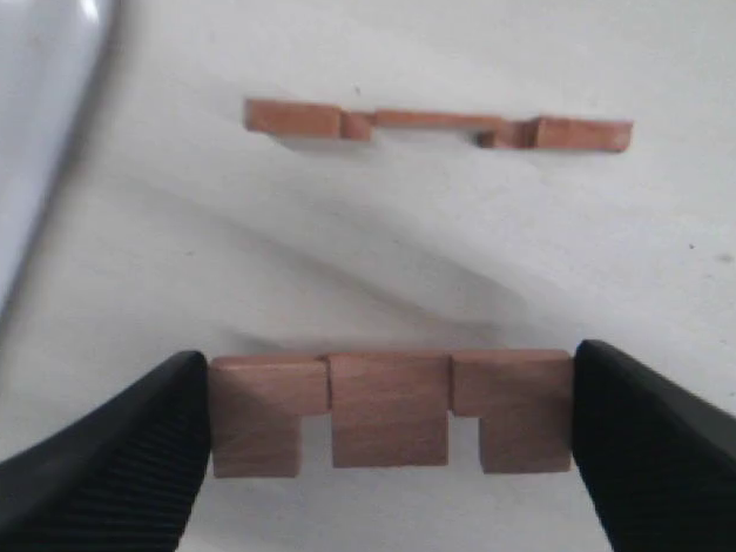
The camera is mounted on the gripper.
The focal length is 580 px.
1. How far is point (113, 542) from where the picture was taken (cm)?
Roughly 8.2 centimeters
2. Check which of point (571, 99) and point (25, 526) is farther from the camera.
Point (571, 99)
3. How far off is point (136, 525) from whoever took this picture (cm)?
Roughly 9.0 centimeters
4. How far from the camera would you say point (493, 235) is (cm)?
Roughly 14.0 centimeters
